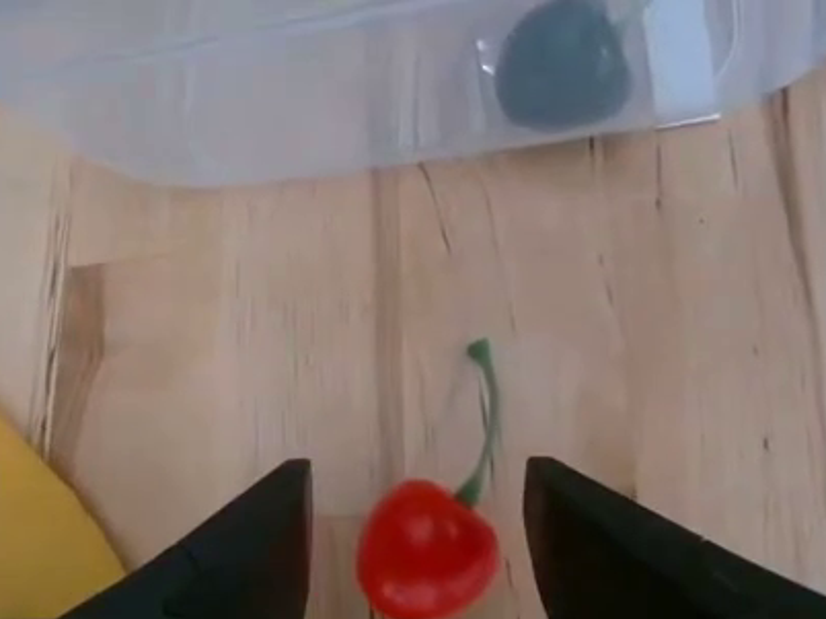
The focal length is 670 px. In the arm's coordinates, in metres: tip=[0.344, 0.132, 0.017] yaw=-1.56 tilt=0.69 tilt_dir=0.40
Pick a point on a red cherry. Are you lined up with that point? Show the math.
Red cherry: pixel (428, 550)
Spot straight below the gripper: (439, 492)
Error right in the image ~ -0.001 m
Error up in the image ~ -0.010 m
Image right, in the arm's axes = (cos(yaw), sin(yaw)) = (cos(-1.56), sin(-1.56)) = (0.011, -1.000)
Image up, in the arm's axes = (-sin(yaw), cos(yaw)) = (1.000, 0.011)
Move = error right * image right + error up * image up = -0.001 * (0.011, -1.000) + (-0.010) * (1.000, 0.011) = (-0.010, 0.001) m
Target = tip + move = (0.344, 0.132) + (-0.010, 0.001) = (0.334, 0.133) m
Length of the move = sqrt((-0.010)**2 + 0.001**2) = 0.010 m
Lined up (within 0.02 m)? 0.010 < 0.02, so yes
